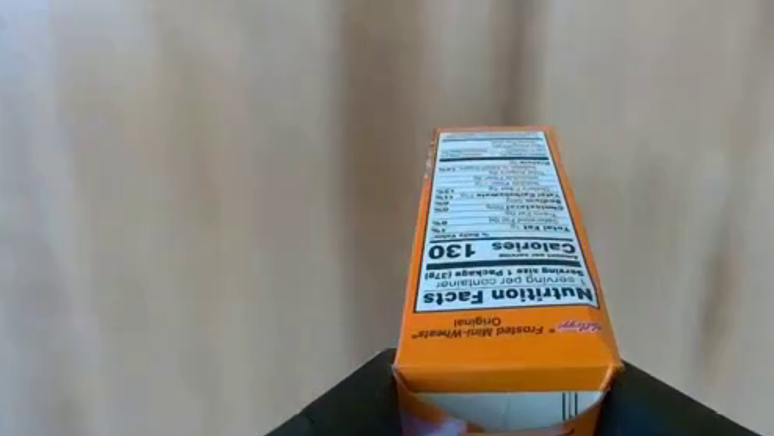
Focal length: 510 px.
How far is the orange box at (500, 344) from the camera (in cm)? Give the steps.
Real span ≈ 3.8 cm
Edges: (400, 344), (614, 344)
Span in the image = 614 − 400 = 214 px
Distance = focal length × real span / span in the image = 510 × 3.8 / 214 = 9.1 cm
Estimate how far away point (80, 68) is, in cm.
22.7
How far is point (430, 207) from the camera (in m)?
0.13
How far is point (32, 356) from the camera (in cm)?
27.4
